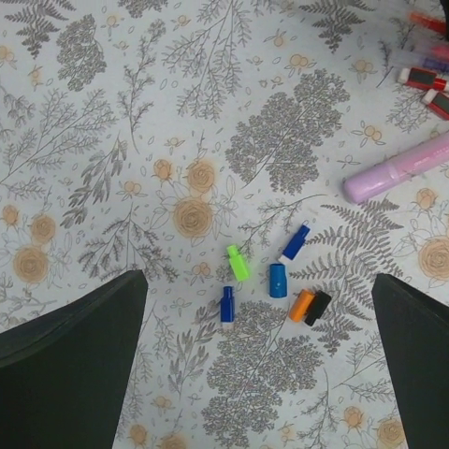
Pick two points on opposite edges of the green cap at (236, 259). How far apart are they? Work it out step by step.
Actual size ≈ 3.4 cm
Edge pixels: (232, 245), (243, 280)
Apparent size = sqrt((243 - 232)^2 + (280 - 245)^2) = 37 px
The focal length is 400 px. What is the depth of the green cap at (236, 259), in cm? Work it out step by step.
Depth = focal length * actual size / apparent size = 400 * 3.4 / 37 = 36.8 cm
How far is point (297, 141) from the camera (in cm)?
37.9
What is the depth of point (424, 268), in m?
0.37
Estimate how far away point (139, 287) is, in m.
0.14
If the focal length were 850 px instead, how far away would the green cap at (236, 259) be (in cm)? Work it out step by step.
Depth = focal length * actual size / apparent size = 850 * 3.4 / 37 = 78.1 cm
